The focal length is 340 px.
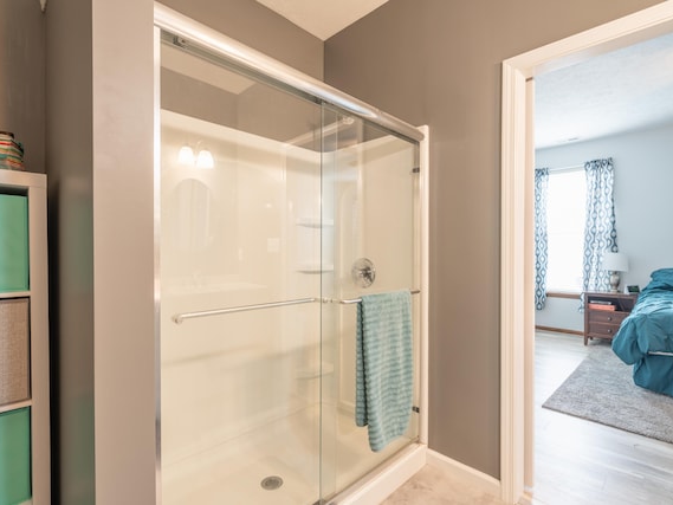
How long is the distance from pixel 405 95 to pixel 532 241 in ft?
3.62

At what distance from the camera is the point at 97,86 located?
78 cm

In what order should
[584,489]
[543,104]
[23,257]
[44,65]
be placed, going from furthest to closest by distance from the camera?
[543,104] → [584,489] → [44,65] → [23,257]

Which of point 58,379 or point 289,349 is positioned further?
point 289,349

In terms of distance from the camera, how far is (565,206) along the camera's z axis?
523 cm

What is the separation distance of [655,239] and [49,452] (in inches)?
241

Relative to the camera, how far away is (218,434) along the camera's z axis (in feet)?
6.26

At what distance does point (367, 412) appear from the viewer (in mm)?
1586

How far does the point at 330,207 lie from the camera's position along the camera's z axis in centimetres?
169

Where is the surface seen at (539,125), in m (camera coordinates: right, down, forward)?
(2.48, -1.55, 4.30)

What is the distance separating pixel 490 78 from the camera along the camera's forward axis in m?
1.71

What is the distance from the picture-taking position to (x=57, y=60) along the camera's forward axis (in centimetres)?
115

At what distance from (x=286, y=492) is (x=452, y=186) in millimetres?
1700

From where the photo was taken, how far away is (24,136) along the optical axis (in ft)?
4.67

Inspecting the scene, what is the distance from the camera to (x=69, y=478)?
3.20 feet

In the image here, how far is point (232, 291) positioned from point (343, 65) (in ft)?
5.70

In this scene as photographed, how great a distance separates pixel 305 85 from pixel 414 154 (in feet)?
2.64

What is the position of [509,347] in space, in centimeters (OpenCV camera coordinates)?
(80, 44, 164)

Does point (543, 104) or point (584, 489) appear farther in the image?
point (543, 104)

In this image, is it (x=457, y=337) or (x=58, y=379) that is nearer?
(x=58, y=379)

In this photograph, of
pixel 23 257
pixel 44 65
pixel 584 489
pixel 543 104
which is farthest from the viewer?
pixel 543 104

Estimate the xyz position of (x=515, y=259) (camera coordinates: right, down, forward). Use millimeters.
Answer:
(828, 33, 1634)

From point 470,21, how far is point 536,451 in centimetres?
247
